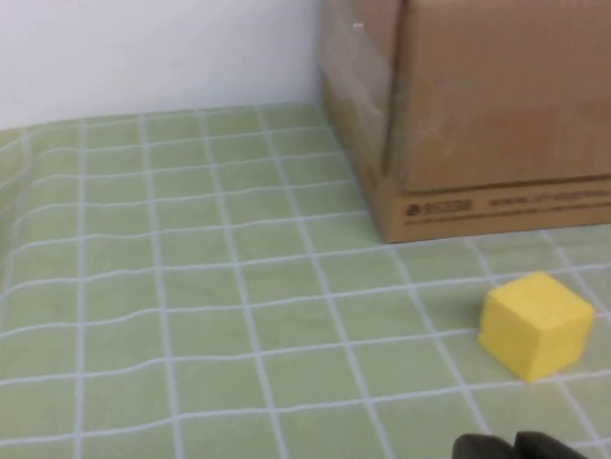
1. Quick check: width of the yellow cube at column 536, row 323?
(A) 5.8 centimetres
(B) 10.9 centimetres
(A)
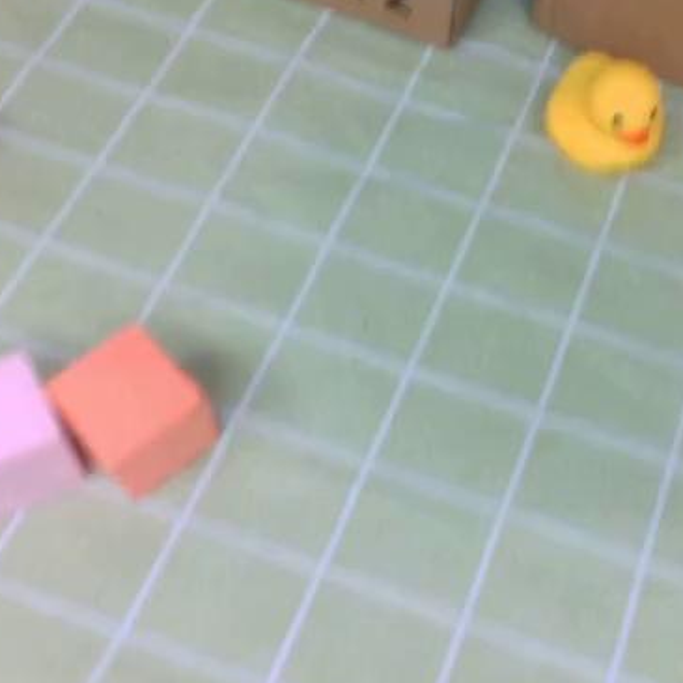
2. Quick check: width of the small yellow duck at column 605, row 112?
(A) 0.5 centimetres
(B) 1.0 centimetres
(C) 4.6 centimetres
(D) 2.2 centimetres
(C)
